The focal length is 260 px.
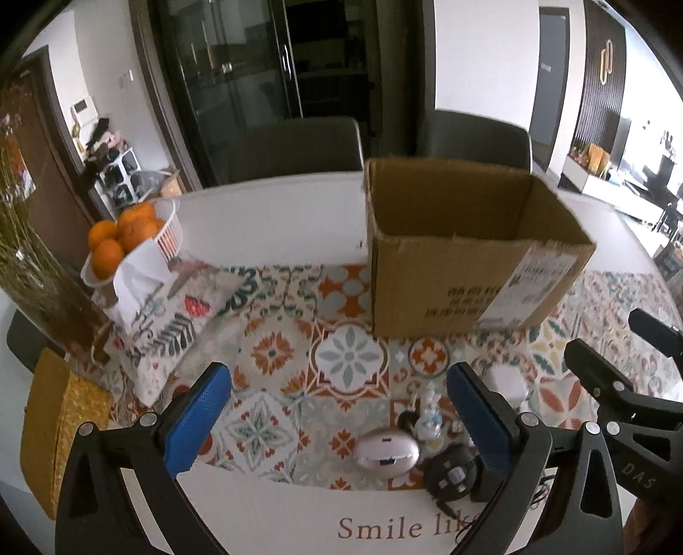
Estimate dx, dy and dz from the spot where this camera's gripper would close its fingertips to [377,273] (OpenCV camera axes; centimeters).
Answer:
(3.2, -4.9, 8.5)

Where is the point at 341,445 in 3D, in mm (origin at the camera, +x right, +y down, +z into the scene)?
(3, 157, 234)

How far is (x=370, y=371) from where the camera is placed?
0.282 meters

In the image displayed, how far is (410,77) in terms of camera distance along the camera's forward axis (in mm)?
1073

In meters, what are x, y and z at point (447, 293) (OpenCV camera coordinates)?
(0.098, 0.003, 0.222)

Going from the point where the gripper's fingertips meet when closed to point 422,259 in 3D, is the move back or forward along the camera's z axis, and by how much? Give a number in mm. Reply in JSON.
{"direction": "forward", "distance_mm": 60}

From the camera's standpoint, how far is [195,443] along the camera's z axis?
0.071 meters

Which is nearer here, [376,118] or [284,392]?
[284,392]

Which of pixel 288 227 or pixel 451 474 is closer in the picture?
pixel 451 474

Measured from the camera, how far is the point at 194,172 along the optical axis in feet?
4.801

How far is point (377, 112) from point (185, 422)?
5.529 ft

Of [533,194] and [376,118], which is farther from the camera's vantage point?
[376,118]

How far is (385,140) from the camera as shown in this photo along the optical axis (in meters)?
1.437

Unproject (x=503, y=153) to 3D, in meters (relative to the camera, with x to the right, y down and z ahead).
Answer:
(0.504, -0.419, 0.602)

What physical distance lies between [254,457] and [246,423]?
0.042m

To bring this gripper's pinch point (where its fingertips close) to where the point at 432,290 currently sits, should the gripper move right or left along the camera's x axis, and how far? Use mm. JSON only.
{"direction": "right", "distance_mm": 83}

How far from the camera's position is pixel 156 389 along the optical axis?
9.89 inches

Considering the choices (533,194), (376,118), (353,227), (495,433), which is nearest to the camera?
(495,433)

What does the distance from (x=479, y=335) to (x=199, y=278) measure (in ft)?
1.211

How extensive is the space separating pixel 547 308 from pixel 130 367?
1.714 ft

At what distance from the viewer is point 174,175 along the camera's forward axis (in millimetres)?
1344

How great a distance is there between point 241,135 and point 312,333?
0.585 m

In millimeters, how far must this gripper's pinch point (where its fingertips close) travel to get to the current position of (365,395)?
159

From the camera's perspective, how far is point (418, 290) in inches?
8.75

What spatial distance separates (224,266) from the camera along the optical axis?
1.346ft

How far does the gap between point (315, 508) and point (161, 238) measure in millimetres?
467

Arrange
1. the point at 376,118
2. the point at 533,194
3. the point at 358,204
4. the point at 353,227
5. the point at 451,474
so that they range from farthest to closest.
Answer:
the point at 376,118
the point at 358,204
the point at 353,227
the point at 533,194
the point at 451,474
